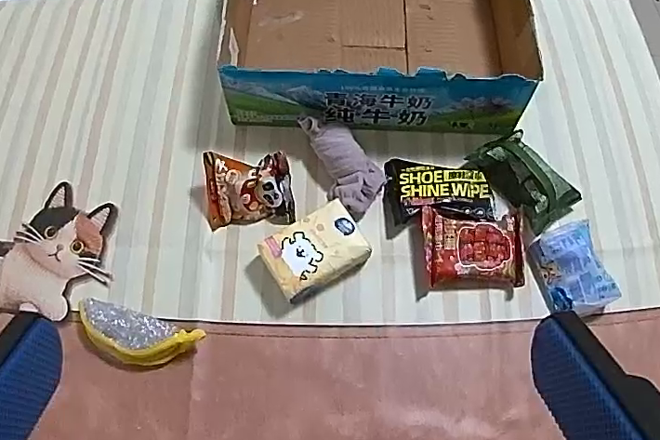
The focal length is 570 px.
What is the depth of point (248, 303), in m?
0.543
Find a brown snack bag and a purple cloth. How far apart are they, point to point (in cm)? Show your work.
Brown snack bag: at (246, 189), depth ≈ 56.7 cm
Purple cloth: at (345, 166), depth ≈ 59.1 cm
Difference across the image ≈ 10.2 cm
Depth difference = 59.1 - 56.7 = 2.4 cm
Distance = √(difference across the image² + depth difference²) = √(10.2² + 2.4²) = 10.5 cm
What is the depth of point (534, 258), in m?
0.552
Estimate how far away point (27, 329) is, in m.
0.105
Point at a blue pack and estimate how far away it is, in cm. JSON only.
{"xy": [574, 269], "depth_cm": 52.2}
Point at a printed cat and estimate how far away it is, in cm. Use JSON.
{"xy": [9, 265], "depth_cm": 56.8}
